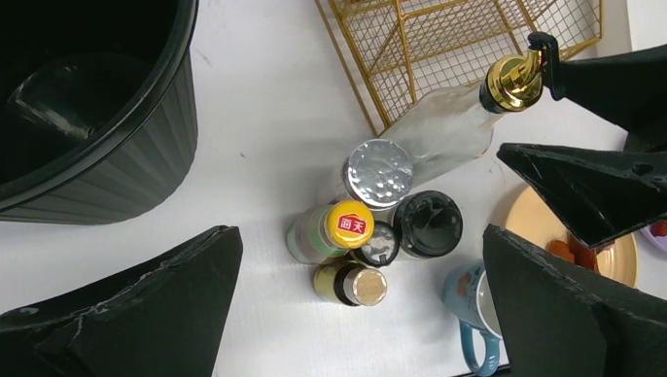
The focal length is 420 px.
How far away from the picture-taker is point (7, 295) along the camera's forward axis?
0.409 meters

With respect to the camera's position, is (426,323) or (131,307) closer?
(131,307)

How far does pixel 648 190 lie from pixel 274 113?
37.5cm

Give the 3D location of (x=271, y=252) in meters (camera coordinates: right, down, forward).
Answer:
(-0.065, 0.068, 0.459)

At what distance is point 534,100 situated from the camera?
24.7 centimetres

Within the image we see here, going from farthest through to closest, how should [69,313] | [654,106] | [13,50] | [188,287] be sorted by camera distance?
[13,50] > [654,106] > [188,287] > [69,313]

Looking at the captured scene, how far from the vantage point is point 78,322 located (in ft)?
0.232

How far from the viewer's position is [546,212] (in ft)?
1.703

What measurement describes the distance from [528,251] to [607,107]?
235 mm

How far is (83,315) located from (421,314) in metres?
0.444

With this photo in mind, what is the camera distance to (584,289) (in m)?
0.084

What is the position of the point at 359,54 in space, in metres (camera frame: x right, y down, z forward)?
(0.030, -0.152, 0.478)

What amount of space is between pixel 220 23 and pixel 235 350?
35.9 cm

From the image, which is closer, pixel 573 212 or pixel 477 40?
pixel 573 212

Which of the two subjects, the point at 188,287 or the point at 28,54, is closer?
the point at 188,287

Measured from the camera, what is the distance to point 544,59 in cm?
22.1

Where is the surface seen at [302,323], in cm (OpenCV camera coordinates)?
(-3.2, 14.3, 45.2)

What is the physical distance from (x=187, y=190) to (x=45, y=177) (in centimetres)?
27.6

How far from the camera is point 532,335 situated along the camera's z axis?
10.3 centimetres

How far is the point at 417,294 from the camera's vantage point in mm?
480

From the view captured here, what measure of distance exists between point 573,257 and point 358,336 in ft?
0.936

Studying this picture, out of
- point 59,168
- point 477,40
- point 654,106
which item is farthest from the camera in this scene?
point 477,40

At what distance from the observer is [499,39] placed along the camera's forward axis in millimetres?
558
